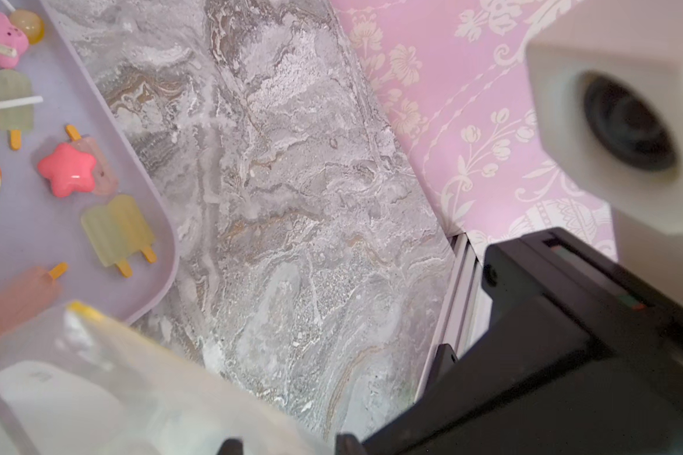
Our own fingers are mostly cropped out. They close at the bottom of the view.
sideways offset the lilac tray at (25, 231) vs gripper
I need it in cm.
About 11 centimeters left, I think.
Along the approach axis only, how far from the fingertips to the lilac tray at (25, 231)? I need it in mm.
Around 88 millimeters to go.
